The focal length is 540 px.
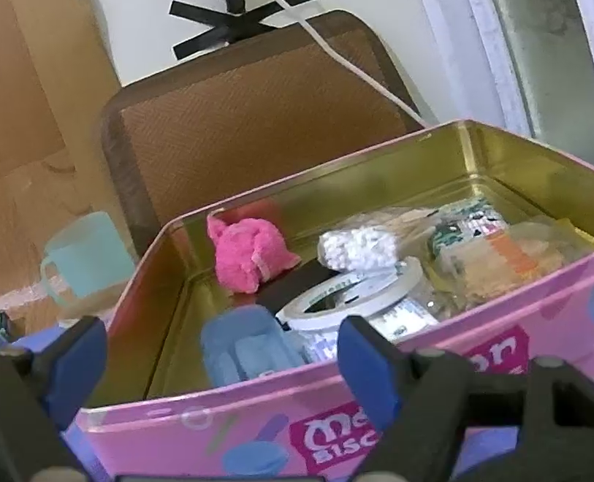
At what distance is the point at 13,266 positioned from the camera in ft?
2.043

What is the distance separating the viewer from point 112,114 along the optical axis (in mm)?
598

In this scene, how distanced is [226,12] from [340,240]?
38.5cm

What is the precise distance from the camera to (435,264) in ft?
1.142

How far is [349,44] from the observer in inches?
24.96

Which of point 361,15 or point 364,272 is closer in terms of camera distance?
point 364,272

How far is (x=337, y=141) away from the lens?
64.0 cm

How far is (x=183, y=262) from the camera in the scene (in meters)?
0.508

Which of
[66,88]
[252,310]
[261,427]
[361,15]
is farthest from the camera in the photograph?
[361,15]

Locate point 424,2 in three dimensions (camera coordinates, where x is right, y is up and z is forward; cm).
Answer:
(18.1, 31.6, 67.4)

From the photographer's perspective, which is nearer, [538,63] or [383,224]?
[383,224]

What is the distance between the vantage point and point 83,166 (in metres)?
0.618

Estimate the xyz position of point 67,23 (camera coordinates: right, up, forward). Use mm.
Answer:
(-268, 258, 569)

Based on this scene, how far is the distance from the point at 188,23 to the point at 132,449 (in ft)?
1.735

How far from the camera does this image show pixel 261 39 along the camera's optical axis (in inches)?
24.47

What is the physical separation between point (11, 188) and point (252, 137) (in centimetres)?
30.4

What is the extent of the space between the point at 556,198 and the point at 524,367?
0.173 m

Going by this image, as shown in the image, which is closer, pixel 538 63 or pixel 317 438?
pixel 317 438

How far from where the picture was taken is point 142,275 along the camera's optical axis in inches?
15.58

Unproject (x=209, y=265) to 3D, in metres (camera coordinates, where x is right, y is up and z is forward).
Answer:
(-0.083, -0.024, 0.516)

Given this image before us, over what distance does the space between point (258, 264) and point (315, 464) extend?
0.231 meters

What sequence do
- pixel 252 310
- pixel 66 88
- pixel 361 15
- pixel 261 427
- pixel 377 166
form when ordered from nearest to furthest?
1. pixel 261 427
2. pixel 252 310
3. pixel 377 166
4. pixel 66 88
5. pixel 361 15
